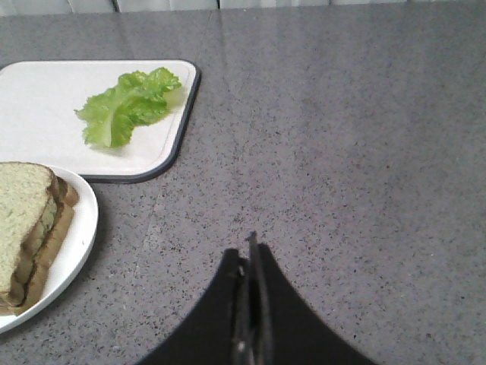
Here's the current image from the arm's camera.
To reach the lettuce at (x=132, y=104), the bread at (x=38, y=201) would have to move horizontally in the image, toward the right.
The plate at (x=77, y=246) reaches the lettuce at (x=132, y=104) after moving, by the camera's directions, 0.6 inches to the right, 6.0 inches up and 4.7 inches forward.
